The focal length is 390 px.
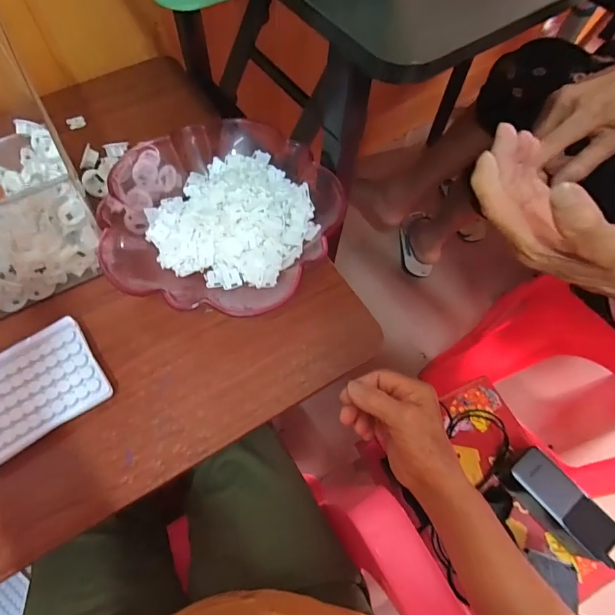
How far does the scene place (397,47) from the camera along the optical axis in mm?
464

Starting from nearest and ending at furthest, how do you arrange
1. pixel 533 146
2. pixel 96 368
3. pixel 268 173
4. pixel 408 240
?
pixel 533 146 → pixel 96 368 → pixel 268 173 → pixel 408 240

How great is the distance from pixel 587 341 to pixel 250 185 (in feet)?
1.572

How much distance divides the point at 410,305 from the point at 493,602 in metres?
0.820

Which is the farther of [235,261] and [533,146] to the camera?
[235,261]

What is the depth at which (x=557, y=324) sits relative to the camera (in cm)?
57.3

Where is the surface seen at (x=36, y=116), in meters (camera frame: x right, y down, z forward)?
(-0.376, -0.263, 0.529)

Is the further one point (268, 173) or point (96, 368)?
point (268, 173)

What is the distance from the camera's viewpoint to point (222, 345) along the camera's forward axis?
1.343ft

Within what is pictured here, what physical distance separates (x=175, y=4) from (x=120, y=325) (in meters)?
0.291

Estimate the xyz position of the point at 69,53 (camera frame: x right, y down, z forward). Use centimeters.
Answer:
(-35.4, -37.5, 57.3)

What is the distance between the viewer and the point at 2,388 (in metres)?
0.355

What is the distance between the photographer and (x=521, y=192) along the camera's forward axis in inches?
12.17

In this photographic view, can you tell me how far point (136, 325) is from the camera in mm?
413

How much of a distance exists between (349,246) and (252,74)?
0.638 meters

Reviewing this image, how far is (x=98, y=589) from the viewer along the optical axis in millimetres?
418

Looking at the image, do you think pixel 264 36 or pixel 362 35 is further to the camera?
pixel 264 36

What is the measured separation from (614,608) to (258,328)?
0.901 meters

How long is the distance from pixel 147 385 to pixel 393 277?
840mm

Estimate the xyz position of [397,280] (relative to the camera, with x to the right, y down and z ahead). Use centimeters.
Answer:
(24.6, -7.3, 109.8)

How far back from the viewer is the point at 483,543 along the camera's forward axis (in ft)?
1.012

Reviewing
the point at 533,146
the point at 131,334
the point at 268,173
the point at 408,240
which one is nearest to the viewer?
the point at 533,146

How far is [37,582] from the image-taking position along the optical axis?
1.360 feet
